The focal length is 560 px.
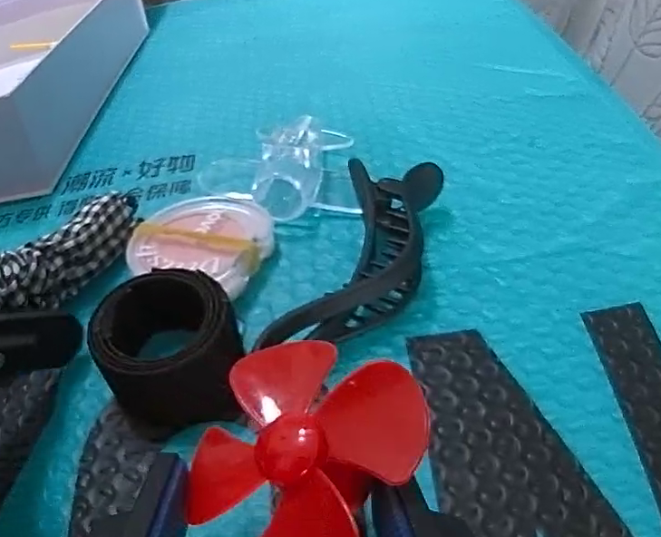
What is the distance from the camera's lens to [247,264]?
188 millimetres

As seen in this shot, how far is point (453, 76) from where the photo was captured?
0.29 meters

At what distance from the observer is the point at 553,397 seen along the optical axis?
153 mm

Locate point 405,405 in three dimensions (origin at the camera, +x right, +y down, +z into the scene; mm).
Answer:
(14, 25, 101)

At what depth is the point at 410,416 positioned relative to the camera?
100 mm

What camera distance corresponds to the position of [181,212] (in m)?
0.21

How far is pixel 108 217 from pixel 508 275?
0.481 feet

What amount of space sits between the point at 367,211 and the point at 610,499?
0.12 m

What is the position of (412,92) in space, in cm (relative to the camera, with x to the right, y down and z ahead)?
(4.4, -9.4, 28.6)

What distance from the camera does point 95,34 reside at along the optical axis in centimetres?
30.3

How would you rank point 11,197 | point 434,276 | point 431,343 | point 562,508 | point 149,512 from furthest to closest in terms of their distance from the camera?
point 11,197 > point 434,276 > point 431,343 > point 562,508 > point 149,512

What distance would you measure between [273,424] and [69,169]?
0.718 feet

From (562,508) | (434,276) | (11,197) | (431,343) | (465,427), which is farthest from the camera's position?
(11,197)

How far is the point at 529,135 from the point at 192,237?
16.2cm

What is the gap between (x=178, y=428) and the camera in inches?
6.04

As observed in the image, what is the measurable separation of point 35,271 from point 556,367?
17.3 centimetres

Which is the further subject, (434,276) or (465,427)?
(434,276)

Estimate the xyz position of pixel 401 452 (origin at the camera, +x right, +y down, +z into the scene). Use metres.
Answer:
(0.013, 0.033, 0.097)

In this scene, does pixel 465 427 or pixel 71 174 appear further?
pixel 71 174

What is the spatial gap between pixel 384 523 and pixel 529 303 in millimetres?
109

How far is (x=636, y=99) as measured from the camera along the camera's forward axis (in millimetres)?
384

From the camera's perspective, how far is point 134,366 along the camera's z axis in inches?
5.52

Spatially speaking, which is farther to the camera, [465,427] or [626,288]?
[626,288]
